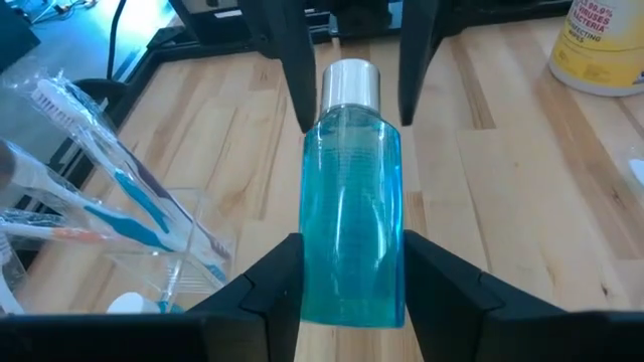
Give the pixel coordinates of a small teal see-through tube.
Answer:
[351, 201]

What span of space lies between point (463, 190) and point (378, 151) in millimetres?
236

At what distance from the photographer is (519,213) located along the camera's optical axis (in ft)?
0.94

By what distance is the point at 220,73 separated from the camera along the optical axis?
0.51m

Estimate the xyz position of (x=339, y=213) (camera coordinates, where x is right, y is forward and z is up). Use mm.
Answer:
(5, 99, -9)

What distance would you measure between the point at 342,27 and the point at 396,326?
485mm

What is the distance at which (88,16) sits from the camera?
3102 mm

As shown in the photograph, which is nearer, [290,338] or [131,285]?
[290,338]

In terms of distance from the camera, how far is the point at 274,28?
0.426 feet

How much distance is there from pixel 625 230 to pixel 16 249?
574 mm

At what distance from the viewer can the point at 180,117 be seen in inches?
17.97

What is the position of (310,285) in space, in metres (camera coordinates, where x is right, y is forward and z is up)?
(-0.004, 0.096, -0.030)

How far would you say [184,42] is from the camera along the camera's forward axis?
55.4 centimetres

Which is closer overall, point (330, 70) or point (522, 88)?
point (330, 70)

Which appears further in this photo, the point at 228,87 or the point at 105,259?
the point at 228,87

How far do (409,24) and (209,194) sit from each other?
296 millimetres

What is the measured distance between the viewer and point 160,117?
1.523ft

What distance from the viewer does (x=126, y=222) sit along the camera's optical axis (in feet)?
0.68
